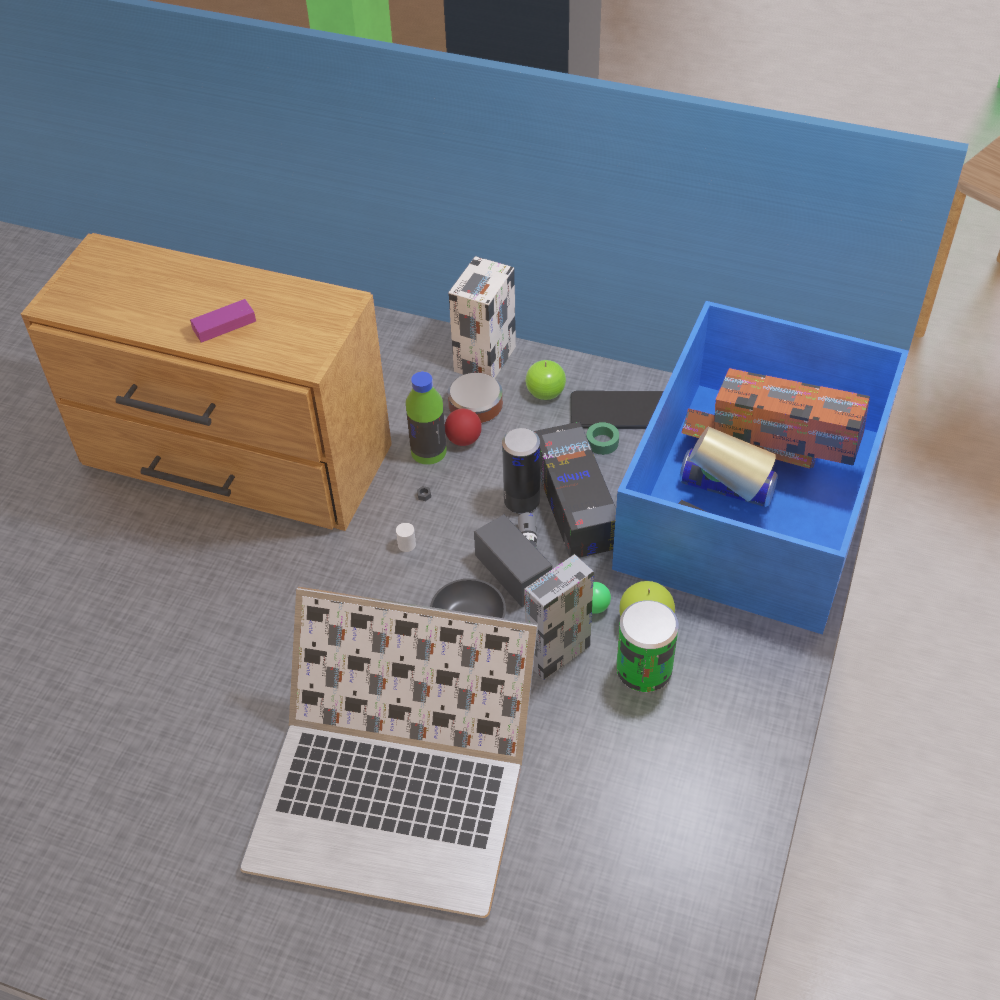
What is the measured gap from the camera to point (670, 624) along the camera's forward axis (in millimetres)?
1664

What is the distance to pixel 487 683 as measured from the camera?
163.1 cm

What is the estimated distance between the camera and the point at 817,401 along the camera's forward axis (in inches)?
72.20

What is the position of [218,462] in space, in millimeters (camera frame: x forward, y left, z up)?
(1872, 399, 53)

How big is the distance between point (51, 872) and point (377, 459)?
732 millimetres

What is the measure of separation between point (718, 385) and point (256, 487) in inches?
28.81

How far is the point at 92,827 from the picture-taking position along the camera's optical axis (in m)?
1.62

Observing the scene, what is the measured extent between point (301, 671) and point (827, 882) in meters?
1.15

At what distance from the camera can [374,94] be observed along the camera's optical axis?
2236mm

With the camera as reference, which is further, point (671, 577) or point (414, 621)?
point (671, 577)

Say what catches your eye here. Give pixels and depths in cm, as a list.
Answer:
- block [509,556]: 180.6 cm

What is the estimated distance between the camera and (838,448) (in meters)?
1.83

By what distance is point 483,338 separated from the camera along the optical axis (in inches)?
80.12

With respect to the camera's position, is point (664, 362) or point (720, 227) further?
point (664, 362)

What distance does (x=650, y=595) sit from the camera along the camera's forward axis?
1745mm

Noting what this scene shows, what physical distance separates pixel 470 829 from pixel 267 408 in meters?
0.60

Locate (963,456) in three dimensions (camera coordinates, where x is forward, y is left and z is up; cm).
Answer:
(296.8, -104.1, 9.8)

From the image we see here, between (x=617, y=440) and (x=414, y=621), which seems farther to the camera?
(x=617, y=440)
